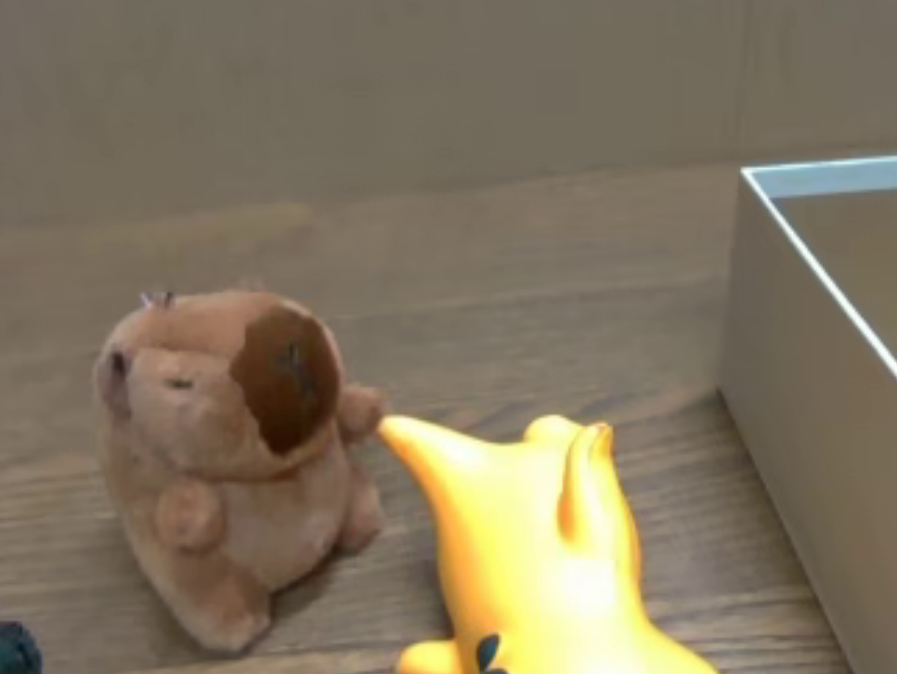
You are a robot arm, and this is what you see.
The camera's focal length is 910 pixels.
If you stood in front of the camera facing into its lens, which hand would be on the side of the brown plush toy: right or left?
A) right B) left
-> A
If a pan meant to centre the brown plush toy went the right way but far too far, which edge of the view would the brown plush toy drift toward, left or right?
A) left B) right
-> B
